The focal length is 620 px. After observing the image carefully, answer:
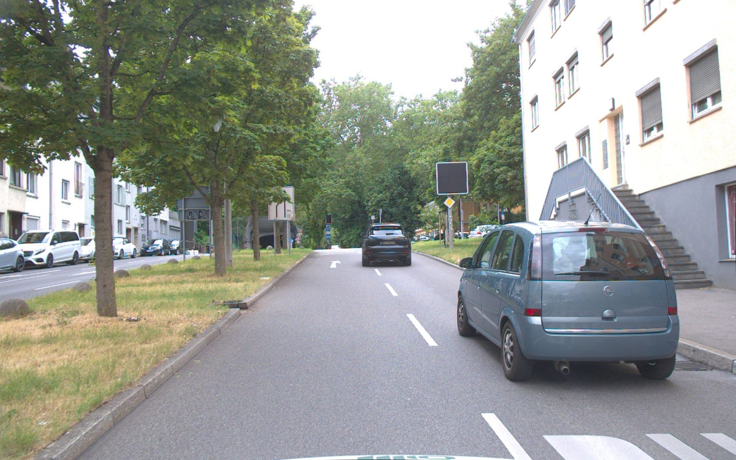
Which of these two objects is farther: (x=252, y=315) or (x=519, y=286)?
(x=252, y=315)

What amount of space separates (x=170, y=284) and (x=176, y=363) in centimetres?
912

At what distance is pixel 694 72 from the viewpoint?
13825 mm

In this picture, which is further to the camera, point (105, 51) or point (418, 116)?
point (418, 116)

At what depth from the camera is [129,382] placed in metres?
5.59

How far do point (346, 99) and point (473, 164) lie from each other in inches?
1627

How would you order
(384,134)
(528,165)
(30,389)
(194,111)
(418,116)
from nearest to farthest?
(30,389)
(194,111)
(528,165)
(418,116)
(384,134)

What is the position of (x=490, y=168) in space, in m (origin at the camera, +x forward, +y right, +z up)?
(30.67, 5.78, 2.75)

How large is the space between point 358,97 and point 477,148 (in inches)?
1381

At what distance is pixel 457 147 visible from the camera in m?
39.1

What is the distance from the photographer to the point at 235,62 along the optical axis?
9.83 metres

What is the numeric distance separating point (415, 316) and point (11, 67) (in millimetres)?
7054

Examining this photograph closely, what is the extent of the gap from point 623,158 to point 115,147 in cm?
1491

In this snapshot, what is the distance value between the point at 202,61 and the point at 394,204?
60662mm

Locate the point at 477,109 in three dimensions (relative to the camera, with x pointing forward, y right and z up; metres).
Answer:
(37.28, 6.25, 6.70)

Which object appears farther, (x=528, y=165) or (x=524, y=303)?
(x=528, y=165)

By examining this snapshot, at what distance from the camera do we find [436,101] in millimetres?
68144

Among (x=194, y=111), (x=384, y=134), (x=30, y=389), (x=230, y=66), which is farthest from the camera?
(x=384, y=134)

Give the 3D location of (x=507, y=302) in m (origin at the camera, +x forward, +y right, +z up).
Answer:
(6.73, 1.46, -0.79)

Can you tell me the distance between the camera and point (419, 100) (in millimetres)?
77488

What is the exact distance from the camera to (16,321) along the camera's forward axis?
9813mm

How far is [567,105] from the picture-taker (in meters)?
22.7

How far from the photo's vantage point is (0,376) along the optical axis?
6000mm
